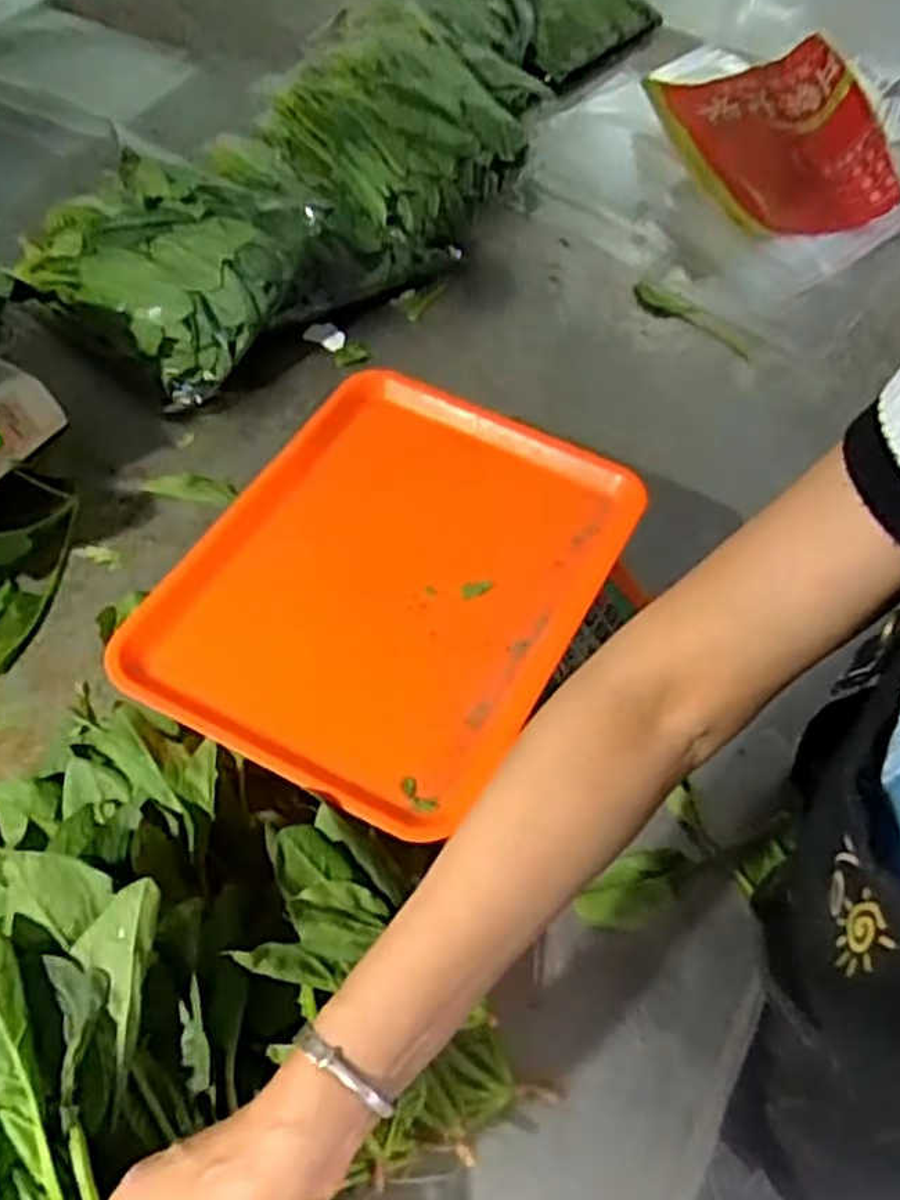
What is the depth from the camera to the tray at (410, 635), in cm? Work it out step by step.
Edge pixels: (472, 405), (270, 772)
Actual size parallel to the image plane ~ 26.6 cm
Apparent size = sqrt((472 - 270)**2 + (772 - 405)**2) = 419 px
Focal length ~ 890 px
Depth = focal length * actual size / apparent size = 890 * 26.6 / 419 = 56.5 cm
